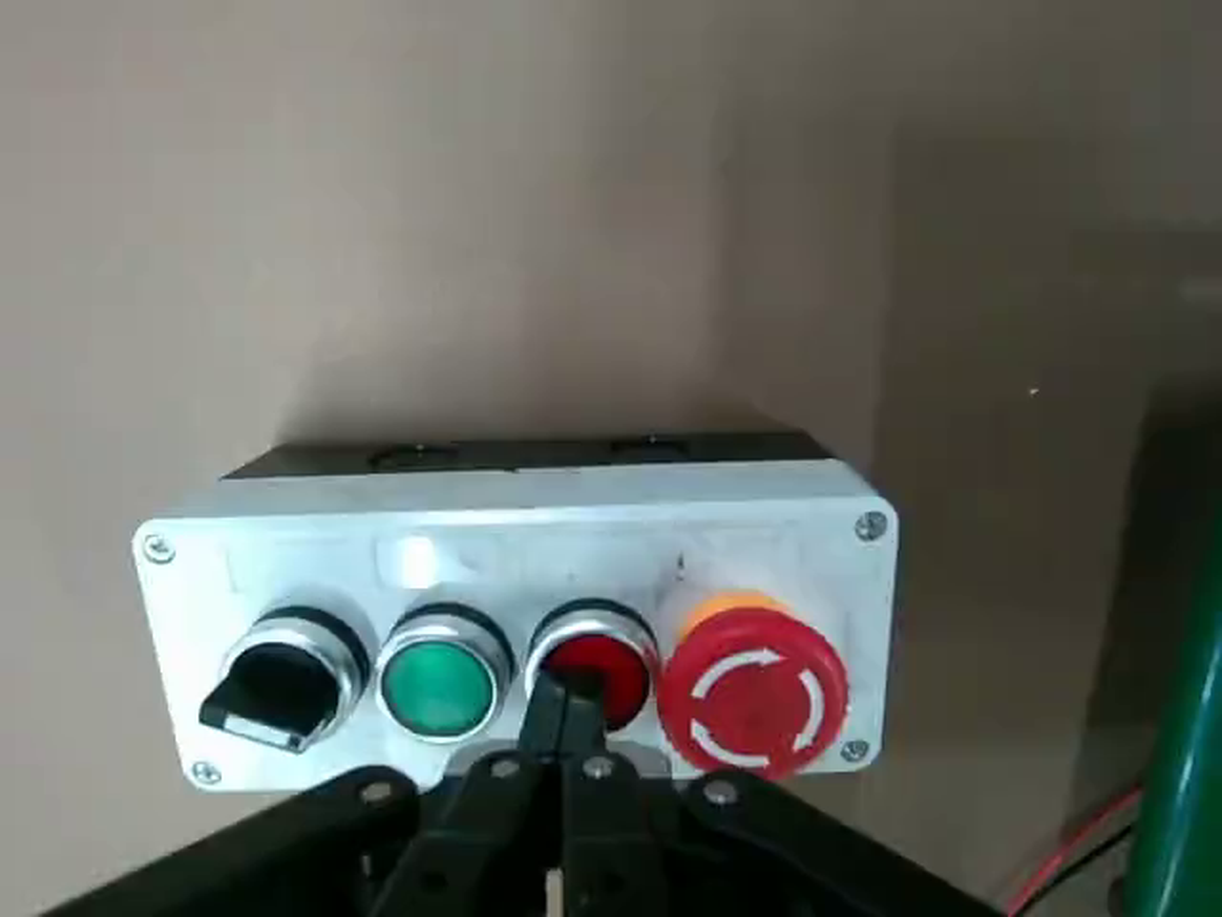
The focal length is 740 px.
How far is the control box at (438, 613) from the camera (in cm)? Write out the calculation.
True size: about 16.8 cm
Endpoints: (149, 622), (892, 601)
Size in pixels = sqrt((892 - 149)^2 + (622 - 601)^2) = 743 px
Distance from the camera = focal length * true size / size in pixels = 740 * 16.8 / 743 = 16.7 cm
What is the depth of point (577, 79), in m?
0.197
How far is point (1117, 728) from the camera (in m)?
0.248
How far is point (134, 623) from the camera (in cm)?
24.0
